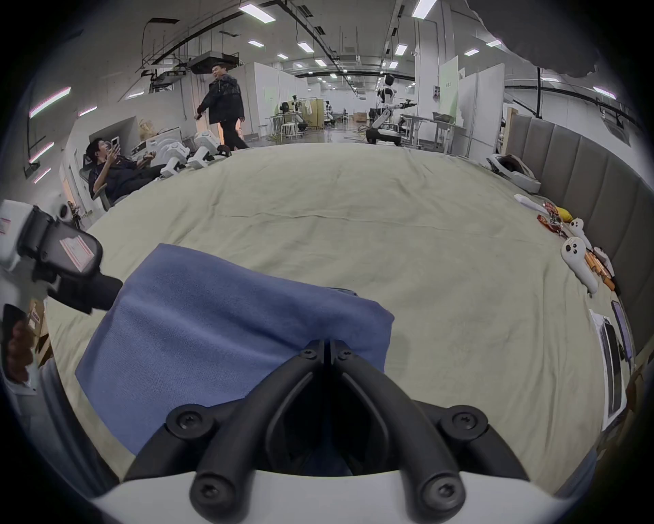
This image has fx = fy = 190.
### Which is the more distant of pixel (x=399, y=250) and pixel (x=400, y=307)? Reply in plain English.
Seen from the camera, of pixel (x=399, y=250) and pixel (x=400, y=307) the further one is pixel (x=399, y=250).

### Need the farther of pixel (x=315, y=158) and the green sheet near (x=406, y=248) from the camera. Reply in plain English.
Of pixel (x=315, y=158) and the green sheet near (x=406, y=248), the camera is farther from pixel (x=315, y=158).

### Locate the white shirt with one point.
I can't answer that: there isn't a white shirt in the photo.

